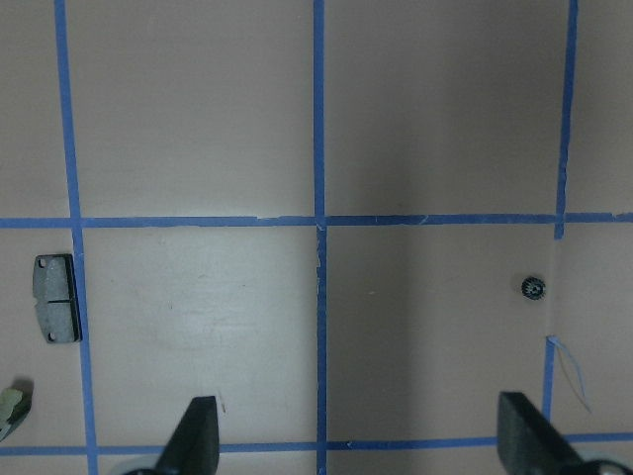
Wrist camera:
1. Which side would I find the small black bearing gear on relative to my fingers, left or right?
Right
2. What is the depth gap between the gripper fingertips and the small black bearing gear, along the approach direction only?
30.8 cm
